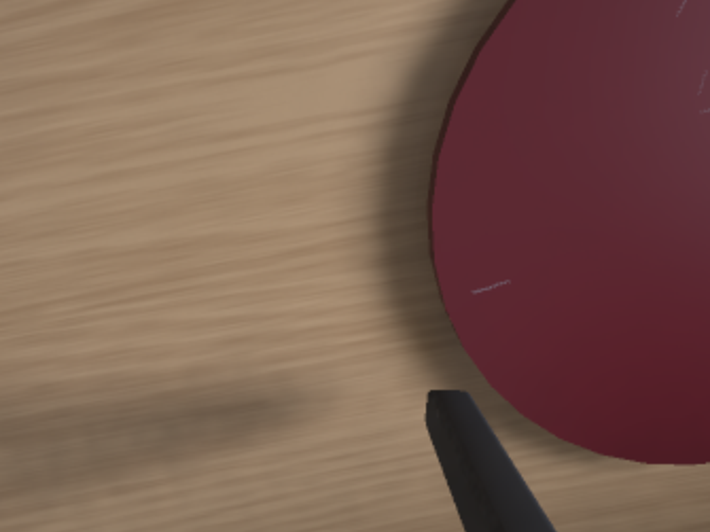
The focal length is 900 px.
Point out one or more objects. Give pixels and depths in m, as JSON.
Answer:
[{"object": "coaster", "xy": [702, 166], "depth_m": 0.137}]

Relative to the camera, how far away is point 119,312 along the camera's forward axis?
0.14 m

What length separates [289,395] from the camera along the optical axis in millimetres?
144

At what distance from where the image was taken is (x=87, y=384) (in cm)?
14.0

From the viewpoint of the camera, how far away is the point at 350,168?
0.14 metres

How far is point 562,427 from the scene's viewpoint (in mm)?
147

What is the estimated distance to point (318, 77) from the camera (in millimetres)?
131

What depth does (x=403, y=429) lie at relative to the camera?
0.487 ft
